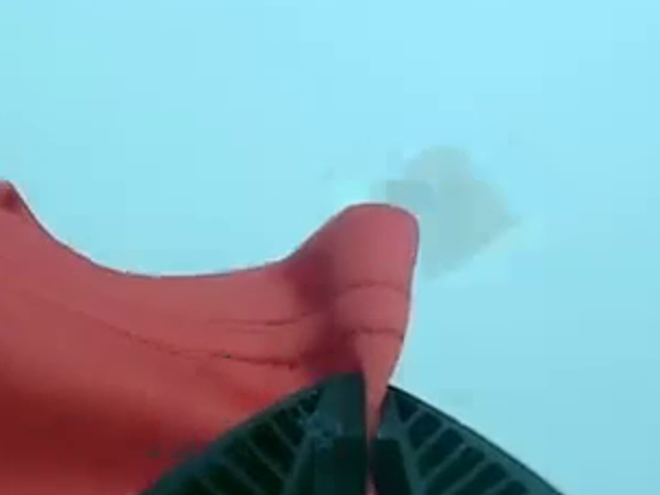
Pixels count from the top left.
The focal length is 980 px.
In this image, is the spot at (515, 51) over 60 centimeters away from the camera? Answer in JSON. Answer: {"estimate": false}
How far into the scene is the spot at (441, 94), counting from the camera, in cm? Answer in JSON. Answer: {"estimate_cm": 36.3}
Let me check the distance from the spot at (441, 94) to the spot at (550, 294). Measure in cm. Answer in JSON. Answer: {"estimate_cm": 8.5}
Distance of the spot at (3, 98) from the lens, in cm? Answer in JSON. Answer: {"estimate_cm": 36.6}
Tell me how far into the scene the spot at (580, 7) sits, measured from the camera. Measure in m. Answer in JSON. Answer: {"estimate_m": 0.368}
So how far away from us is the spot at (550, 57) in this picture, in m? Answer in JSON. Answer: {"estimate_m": 0.365}
